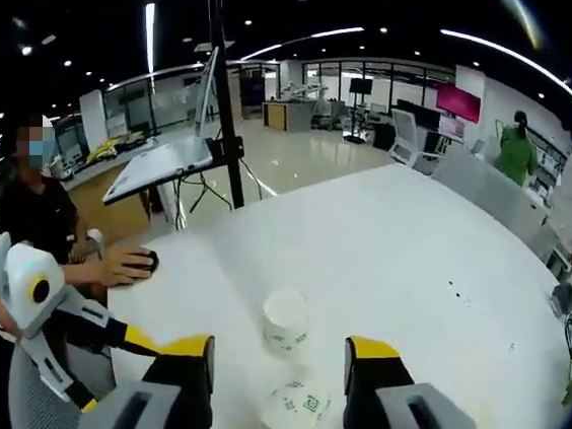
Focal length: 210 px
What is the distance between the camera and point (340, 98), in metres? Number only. 5.097
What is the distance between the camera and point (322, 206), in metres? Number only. 0.561
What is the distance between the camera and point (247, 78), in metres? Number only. 4.951
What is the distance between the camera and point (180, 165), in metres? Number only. 0.411
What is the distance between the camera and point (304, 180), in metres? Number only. 2.441
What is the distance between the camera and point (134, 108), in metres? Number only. 3.798
